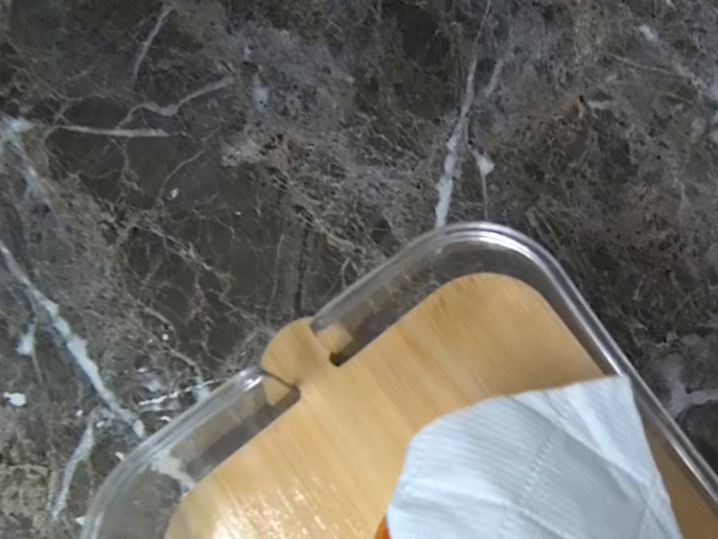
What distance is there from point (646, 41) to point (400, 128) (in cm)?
11.4

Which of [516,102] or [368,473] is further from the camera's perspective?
[516,102]

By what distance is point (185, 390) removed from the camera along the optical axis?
27.6 cm

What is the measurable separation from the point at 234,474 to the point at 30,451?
0.15 metres

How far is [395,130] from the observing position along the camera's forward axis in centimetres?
29.3

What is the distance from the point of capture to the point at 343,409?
6.41 inches

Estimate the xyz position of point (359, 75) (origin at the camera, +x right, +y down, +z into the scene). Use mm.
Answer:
(4, -76, 306)

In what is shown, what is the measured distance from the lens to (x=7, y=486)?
0.919 feet

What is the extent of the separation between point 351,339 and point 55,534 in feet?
0.53

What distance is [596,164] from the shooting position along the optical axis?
10.41 inches

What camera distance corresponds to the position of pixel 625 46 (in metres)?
0.28

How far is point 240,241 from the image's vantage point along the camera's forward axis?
292mm

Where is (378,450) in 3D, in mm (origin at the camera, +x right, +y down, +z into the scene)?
(5, 40, 158)

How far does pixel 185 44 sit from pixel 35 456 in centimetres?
16.8

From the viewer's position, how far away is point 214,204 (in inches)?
11.85

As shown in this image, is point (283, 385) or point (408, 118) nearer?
point (283, 385)

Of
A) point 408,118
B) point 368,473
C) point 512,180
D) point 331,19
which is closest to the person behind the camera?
point 368,473

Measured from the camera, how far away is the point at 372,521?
153 millimetres

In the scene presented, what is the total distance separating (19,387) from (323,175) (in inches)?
5.37

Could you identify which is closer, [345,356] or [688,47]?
[345,356]

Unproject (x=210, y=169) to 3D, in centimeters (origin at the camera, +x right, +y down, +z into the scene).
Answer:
(-5.5, -3.6, 30.7)

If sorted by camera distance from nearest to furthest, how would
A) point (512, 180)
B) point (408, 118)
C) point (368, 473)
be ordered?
point (368, 473), point (512, 180), point (408, 118)

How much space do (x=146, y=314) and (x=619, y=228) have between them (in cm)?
19.0
